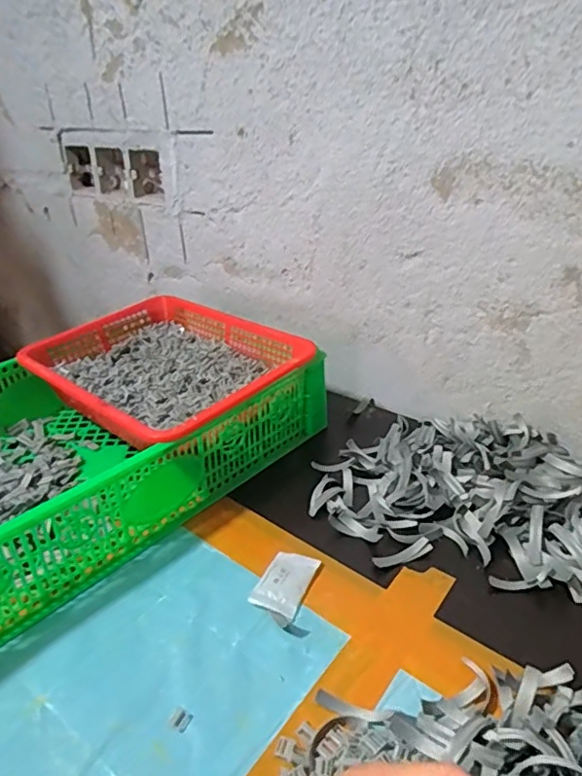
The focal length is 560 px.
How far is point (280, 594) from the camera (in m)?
0.463
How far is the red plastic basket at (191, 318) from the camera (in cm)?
66.2
